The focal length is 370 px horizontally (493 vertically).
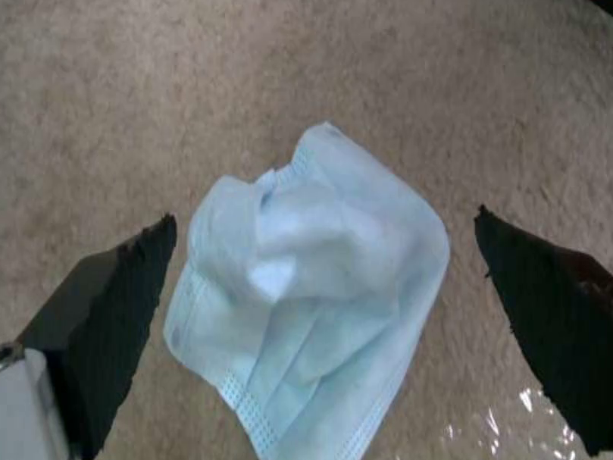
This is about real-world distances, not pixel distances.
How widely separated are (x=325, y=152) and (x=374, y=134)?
3.5 cm

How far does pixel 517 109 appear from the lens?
0.183 meters

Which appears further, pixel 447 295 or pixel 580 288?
pixel 447 295

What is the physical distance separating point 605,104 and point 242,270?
0.186m

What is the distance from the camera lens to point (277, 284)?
0.115 meters

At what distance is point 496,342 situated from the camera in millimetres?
151

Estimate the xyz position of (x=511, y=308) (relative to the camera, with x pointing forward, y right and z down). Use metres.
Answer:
(0.105, 0.058, 0.017)

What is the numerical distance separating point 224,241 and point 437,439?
99 mm

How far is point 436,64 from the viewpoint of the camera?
0.631 feet

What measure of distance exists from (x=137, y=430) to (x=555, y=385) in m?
0.145

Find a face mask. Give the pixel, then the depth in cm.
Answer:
(305,289), 12.3 cm

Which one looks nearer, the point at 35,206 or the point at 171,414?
the point at 171,414

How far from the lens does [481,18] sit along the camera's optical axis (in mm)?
200

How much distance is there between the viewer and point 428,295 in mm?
141

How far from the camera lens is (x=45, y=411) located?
0.064 metres

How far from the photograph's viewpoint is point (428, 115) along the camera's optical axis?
0.184m

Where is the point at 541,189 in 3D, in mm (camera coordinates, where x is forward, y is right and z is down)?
(170, 107, -14)

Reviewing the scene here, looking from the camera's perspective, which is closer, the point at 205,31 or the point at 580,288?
the point at 580,288
